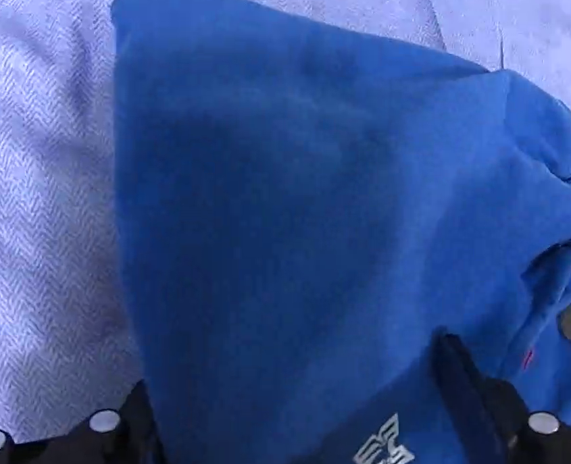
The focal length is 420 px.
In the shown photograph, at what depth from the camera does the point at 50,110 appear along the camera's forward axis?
0.118 m

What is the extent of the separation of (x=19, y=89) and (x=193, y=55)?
0.223ft

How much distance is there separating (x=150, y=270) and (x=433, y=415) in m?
0.081

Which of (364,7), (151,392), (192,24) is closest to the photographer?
(151,392)

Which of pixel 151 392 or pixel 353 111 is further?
pixel 353 111

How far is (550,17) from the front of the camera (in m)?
0.243

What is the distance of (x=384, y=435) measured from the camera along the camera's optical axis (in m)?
0.092

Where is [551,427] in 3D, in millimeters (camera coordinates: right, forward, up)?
(53, 65, -40)

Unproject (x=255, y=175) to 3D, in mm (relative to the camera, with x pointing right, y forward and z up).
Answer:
(-7, 96, 13)

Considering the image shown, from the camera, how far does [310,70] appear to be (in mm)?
110

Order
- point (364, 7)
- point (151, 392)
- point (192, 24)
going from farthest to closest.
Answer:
point (364, 7) → point (192, 24) → point (151, 392)

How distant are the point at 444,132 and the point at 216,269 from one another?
0.071 meters

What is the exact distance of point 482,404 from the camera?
78 mm

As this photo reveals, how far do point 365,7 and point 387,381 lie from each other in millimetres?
163

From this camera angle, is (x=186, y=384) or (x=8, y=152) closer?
(x=186, y=384)

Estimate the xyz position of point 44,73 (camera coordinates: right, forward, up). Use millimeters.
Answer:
(-84, 119, 54)

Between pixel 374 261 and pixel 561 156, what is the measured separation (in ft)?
0.308

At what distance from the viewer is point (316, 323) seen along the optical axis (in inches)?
3.60

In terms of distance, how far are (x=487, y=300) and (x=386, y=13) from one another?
0.467 ft

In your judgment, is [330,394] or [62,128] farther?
[62,128]

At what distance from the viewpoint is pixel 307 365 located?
89 millimetres

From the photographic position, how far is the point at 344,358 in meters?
0.091

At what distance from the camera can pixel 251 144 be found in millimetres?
97
